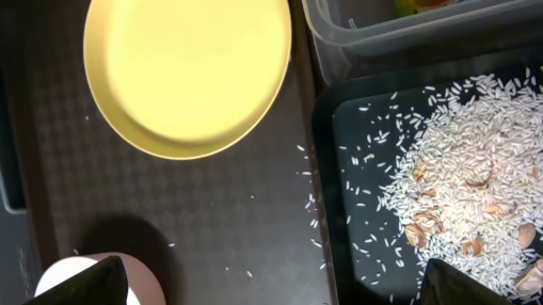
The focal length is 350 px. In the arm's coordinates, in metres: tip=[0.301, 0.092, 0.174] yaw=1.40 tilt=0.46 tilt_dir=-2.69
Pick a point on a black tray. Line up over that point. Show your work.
Black tray: at (360, 185)
Going straight down, the gripper lands at: (336, 194)
Offset right in the picture ≈ 0.018 m
Offset up in the picture ≈ 0.008 m
Picture right, in the arm's axes = (cos(yaw), sin(yaw)) = (cos(1.40), sin(1.40)) = (0.170, 0.985)
Picture up, in the arm's axes = (-sin(yaw), cos(yaw)) = (-0.985, 0.170)
Move = offset right * picture right + offset up * picture up = 0.018 * (0.170, 0.985) + 0.008 * (-0.985, 0.170) = (-0.005, 0.019) m
New position = tip + move = (0.301, 0.092) + (-0.005, 0.019) = (0.296, 0.111) m
Length of the move = sqrt((-0.005)^2 + 0.019^2) = 0.01965 m
Lined up before moving (within 0.02 m)? 0.01965 < 0.02, so yes
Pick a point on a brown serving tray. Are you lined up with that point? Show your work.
Brown serving tray: at (230, 227)
Going straight down, the gripper lands at: (336, 194)
Offset right in the picture ≈ -0.089 m
Offset up in the picture ≈ -0.033 m
Picture right, in the arm's axes = (cos(yaw), sin(yaw)) = (cos(1.40), sin(1.40)) = (0.170, 0.985)
Picture up, in the arm's axes = (-sin(yaw), cos(yaw)) = (-0.985, 0.170)
Move = offset right * picture right + offset up * picture up = -0.089 * (0.170, 0.985) + (-0.033) * (-0.985, 0.170) = (0.017, -0.093) m
New position = tip + move = (0.301, 0.092) + (0.017, -0.093) = (0.318, -0.001) m
Length of the move = sqrt(0.017^2 + (-0.093)^2) = 0.095 m
Lined up (within 0.02 m)? 0.095 >= 0.02, so no
